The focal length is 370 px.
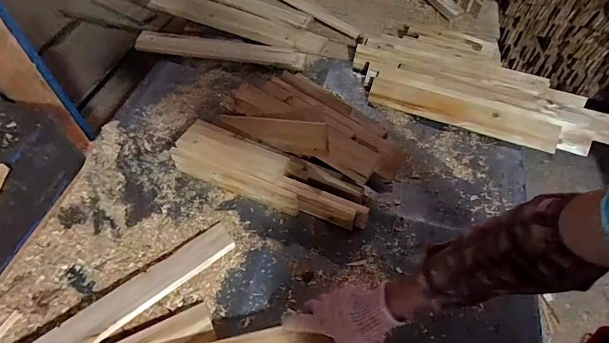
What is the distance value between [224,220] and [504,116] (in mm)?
690

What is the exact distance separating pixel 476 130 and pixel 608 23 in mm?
935

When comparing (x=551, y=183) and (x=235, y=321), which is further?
(x=551, y=183)

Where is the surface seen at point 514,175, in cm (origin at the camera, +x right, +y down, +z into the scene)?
(48.0, 0.8, 83.0)

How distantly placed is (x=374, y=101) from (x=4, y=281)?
2.812 feet

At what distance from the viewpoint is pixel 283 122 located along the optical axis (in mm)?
758

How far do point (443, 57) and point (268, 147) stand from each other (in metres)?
0.542

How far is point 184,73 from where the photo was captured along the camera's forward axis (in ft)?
3.421

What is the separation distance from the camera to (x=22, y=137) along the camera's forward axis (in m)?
0.573

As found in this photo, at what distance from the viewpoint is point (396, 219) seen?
2.507ft

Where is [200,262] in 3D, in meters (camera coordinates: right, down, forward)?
(-0.191, 0.167, 0.696)

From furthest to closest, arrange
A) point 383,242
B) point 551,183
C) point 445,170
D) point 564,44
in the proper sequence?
1. point 551,183
2. point 564,44
3. point 445,170
4. point 383,242

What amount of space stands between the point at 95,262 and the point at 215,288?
236 millimetres

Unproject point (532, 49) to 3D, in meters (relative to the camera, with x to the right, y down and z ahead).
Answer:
(0.945, -0.506, 1.491)

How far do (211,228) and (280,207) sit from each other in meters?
0.144

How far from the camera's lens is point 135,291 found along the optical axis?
0.652 m

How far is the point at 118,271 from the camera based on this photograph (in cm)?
71.3

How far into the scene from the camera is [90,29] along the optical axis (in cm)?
199.9

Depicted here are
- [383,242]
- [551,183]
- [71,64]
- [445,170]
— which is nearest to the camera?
[383,242]

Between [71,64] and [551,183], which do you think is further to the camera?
[71,64]

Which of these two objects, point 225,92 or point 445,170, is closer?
point 445,170

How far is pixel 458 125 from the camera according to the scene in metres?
0.901

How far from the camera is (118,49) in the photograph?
1967 mm
